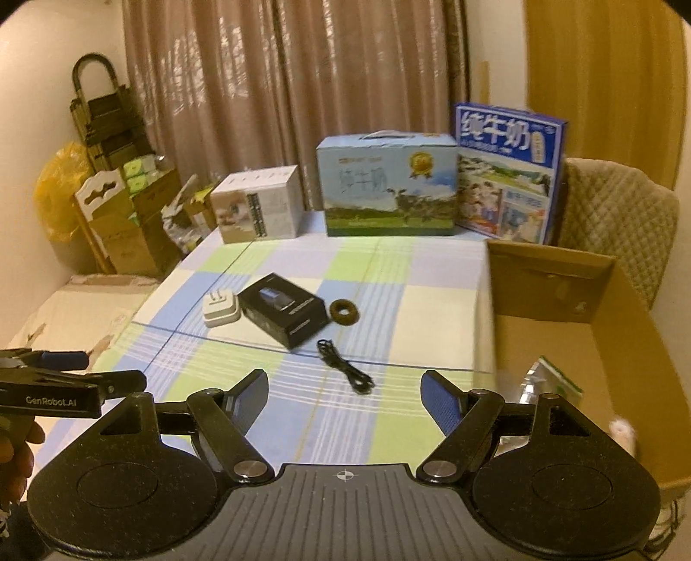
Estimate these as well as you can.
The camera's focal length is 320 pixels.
Query: Which is narrower in reality: the tape roll or the black shaver box at pixel (289,312)?
Result: The tape roll.
Query: In image coordinates, must the tape roll move up or down to reach the cardboard box at pixel (387,182)?
Result: Up.
Query: Direction in the image for moving the black shaver box at pixel (289,312) to the cardboard box at pixel (387,182)? Answer up or down.
Result: Up.
